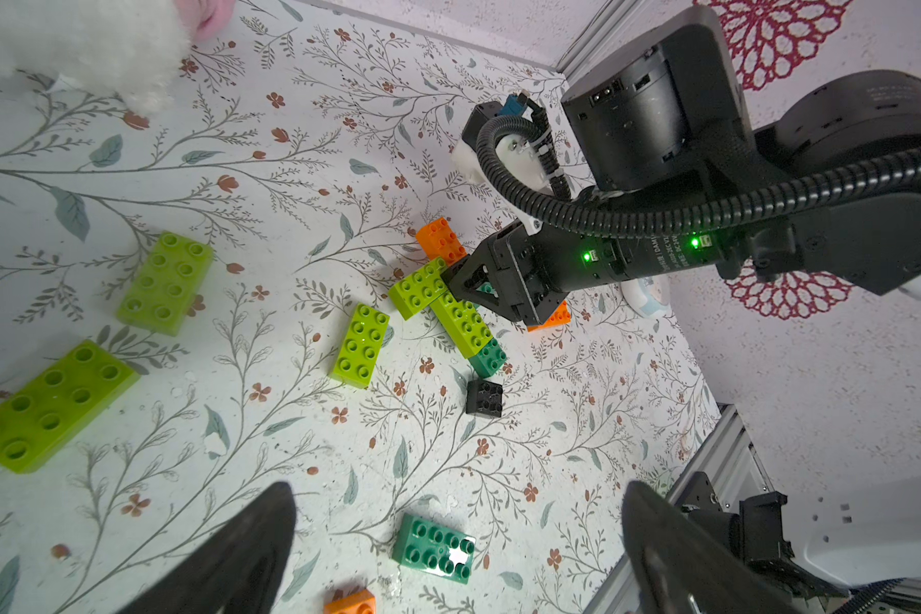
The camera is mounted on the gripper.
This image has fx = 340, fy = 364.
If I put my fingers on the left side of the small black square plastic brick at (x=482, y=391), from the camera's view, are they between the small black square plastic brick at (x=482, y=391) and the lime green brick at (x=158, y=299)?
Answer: Yes
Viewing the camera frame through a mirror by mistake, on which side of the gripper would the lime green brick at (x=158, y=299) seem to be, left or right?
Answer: Right
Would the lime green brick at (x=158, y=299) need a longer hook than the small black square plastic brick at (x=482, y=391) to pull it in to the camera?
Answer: No
